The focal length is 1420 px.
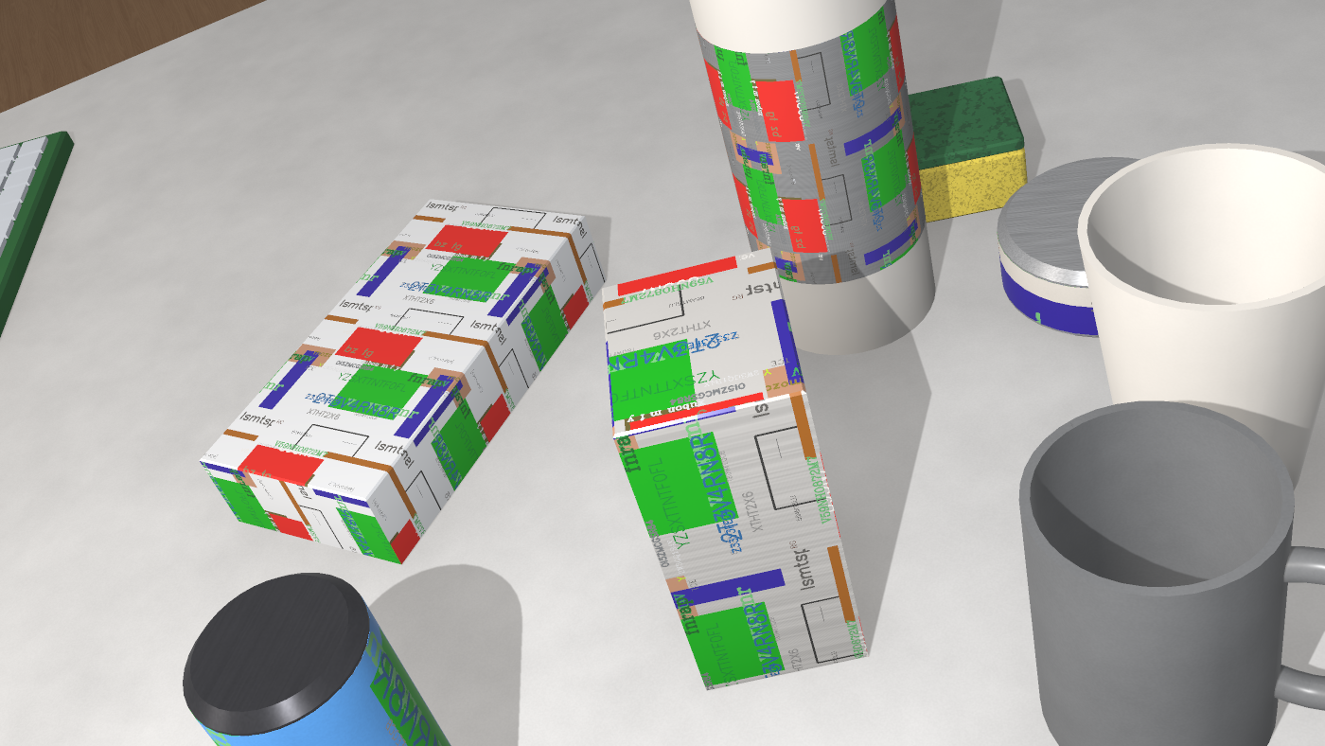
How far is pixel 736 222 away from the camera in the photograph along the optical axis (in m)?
0.700

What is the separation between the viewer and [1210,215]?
19.33 inches

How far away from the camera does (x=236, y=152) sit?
876mm

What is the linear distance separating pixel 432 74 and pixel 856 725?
556mm

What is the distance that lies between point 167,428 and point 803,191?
337 millimetres

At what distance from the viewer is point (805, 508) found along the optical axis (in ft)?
1.453

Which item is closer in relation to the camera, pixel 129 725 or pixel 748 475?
pixel 748 475

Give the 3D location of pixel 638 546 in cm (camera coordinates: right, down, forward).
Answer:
(-0.9, 6.8, 55.9)

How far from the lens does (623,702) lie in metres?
0.506

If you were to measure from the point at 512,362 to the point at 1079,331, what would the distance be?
242 millimetres

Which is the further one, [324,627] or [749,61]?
[749,61]

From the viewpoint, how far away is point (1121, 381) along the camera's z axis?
475 mm

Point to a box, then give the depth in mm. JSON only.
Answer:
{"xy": [730, 469], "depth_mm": 429}

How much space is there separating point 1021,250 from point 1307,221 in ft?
0.425

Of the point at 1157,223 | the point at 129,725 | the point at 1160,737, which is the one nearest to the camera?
the point at 1160,737

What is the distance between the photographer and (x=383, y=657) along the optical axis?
390 mm

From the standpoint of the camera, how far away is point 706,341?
1.434 ft

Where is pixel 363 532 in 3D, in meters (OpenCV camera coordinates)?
(-0.121, 0.065, 0.576)
